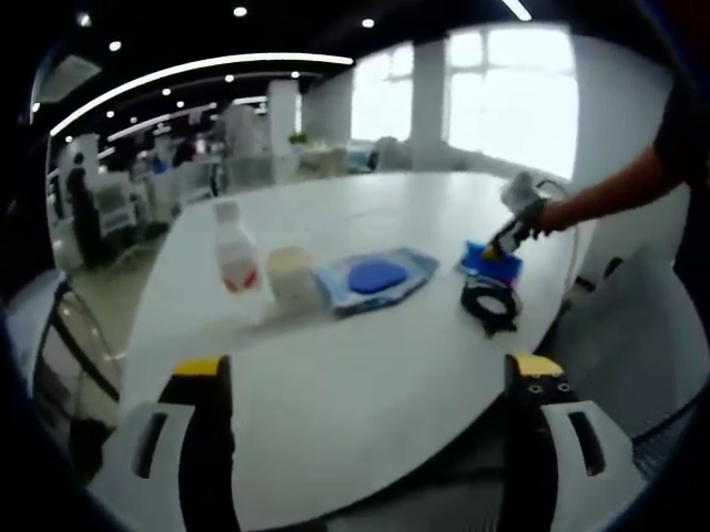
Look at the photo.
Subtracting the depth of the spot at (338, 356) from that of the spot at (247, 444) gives -11.5cm.
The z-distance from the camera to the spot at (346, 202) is 82.5cm.
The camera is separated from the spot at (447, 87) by 234.3cm.
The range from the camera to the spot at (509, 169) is 213.3cm.
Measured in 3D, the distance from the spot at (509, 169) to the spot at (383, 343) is 268.9cm.
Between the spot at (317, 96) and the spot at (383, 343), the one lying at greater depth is the spot at (317, 96).
